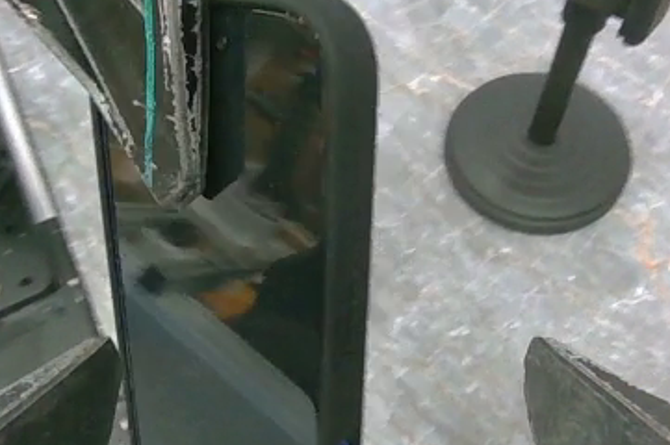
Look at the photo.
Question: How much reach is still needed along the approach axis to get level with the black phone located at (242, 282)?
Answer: Still 12 millimetres.

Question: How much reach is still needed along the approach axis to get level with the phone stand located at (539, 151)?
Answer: Still 243 millimetres.

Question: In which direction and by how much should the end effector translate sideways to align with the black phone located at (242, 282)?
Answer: Around 16 millimetres to the left.

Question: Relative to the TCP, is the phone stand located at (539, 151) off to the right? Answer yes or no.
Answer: yes

